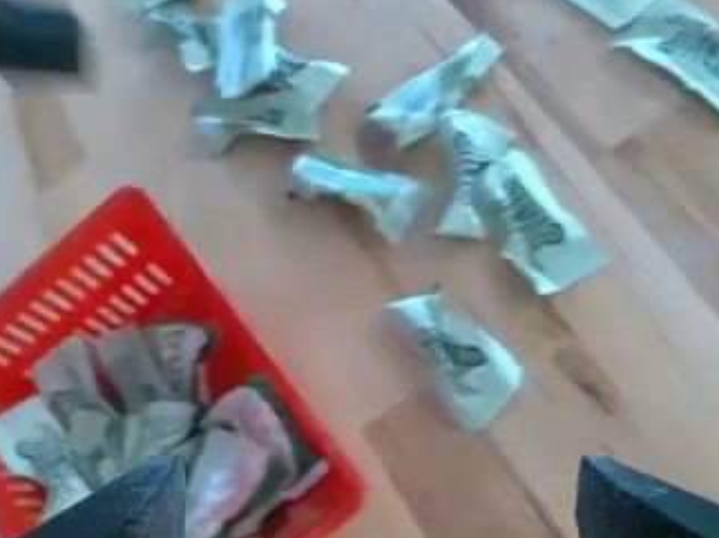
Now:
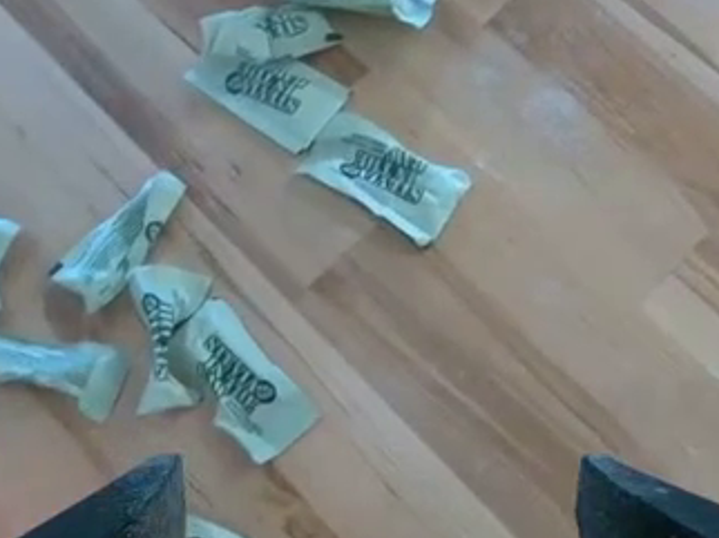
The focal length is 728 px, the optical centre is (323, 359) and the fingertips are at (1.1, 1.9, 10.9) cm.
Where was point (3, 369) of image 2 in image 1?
[318, 182]
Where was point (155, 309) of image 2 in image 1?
[466, 144]
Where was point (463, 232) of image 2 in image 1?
out of view
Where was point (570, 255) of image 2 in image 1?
out of view
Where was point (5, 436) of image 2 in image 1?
[306, 245]
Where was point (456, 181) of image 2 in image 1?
out of view
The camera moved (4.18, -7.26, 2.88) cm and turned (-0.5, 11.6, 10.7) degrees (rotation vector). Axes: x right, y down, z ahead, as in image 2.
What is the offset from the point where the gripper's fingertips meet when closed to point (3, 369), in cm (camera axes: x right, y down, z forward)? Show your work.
Match in image 1: (318, 182)
Lens distortion: small
With the camera's turn undone = (318, 182) rotated by (0.5, -11.6, -10.7) degrees = (134, 189)
Disparity in y = 189 - 369 = -180 px
Pixels from centre = 189 - 359 = -170 px
Depth = (focal length * move down - pixels from centre * move ahead) / disparity = (728 * (-7.26) - (-170) * 2.88) / (-180) = (-5285.28 - (-489.6)) / (-180) = -4795.68 / (-180) = 26.6 cm
Right of the camera = (x - centre x) * depth / focal length = (3 - 323) * 26.6 / 728 = -11.7 cm
Down from the camera = (y - centre y) * depth / focal length = (369 - 359) * 26.6 / 728 = 0.4 cm
From the fingertips = (right, down, depth) - fingertips = (-11.7, 0.4, 26.6) - (1.1, 1.9, 10.9) = (-12.8, -1.5, 15.7) cm
Between the fingers? no
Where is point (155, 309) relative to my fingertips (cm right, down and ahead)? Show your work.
Match in image 1: (466, 144)
Lens distortion: small
With the camera's turn undone = (466, 144) rotated by (0.5, -11.6, -10.7) degrees = (276, 131)
Disparity in y = 131 - 309 = -178 px
Pixels from centre = 131 - 359 = -228 px
Depth = (focal length * move down - pixels from centre * move ahead) / disparity = (728 * (-7.26) - (-228) * 2.88) / (-178) = (-5285.28 - (-656.64)) / (-178) = -4628.64 / (-178) = 26.0 cm
Right of the camera = (x - centre x) * depth / focal length = (155 - 323) * 26.0 / 728 = -6.0 cm
Down from the camera = (y - centre y) * depth / focal length = (309 - 359) * 26.0 / 728 = -1.8 cm
From the fingertips = (right, down, depth) - fingertips = (-6.0, -1.8, 26.0) - (1.1, 1.9, 10.9) = (-7.1, -3.7, 15.1) cm
Between the fingers? no
